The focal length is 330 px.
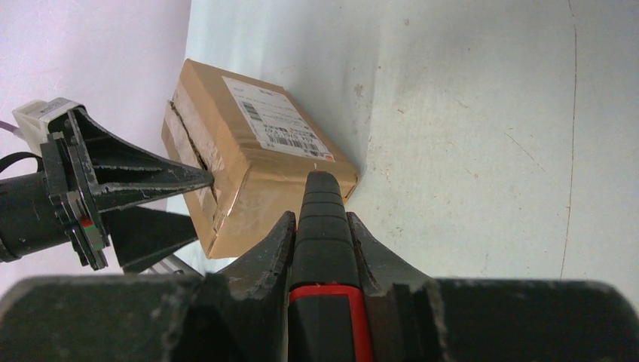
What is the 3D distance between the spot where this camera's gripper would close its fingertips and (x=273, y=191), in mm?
104

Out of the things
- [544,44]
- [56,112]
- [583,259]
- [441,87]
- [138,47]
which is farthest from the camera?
[138,47]

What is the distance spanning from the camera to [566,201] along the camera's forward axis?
0.19 m

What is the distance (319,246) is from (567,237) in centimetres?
16.7

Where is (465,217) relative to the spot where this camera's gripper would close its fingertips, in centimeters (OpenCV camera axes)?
(10.1, 0.8, 7.8)

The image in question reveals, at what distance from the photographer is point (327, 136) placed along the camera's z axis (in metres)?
0.34

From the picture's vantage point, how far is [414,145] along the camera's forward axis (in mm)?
263

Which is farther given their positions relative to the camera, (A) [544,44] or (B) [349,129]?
(B) [349,129]

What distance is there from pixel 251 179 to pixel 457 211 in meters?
0.15

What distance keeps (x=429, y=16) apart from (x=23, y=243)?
1.128ft

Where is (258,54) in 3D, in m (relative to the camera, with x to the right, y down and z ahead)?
(-0.090, -0.178, 0.454)

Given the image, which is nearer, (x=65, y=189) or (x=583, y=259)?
(x=583, y=259)

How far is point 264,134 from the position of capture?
26.5 centimetres

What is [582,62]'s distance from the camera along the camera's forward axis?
0.610 ft

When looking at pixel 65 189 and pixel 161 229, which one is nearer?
pixel 65 189

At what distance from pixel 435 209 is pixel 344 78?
0.531 ft

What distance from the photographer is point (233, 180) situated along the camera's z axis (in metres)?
0.23

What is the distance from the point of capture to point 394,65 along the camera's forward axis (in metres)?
0.28

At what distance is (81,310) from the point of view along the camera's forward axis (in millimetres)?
33

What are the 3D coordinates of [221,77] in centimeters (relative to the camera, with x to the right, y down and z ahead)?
(-9.9, -10.3, 32.0)

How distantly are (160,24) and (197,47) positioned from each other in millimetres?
151

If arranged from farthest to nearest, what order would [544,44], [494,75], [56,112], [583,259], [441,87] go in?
[56,112]
[441,87]
[494,75]
[544,44]
[583,259]

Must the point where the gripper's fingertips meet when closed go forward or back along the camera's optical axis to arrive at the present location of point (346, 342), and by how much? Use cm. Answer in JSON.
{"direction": "back", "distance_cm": 8.1}

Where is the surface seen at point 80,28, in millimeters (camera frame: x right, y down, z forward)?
(-451, -285, 597)

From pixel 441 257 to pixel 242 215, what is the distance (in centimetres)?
15.2

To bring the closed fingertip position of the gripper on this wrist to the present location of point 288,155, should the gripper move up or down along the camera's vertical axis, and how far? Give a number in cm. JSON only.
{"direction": "up", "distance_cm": 3.8}

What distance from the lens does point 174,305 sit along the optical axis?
36mm
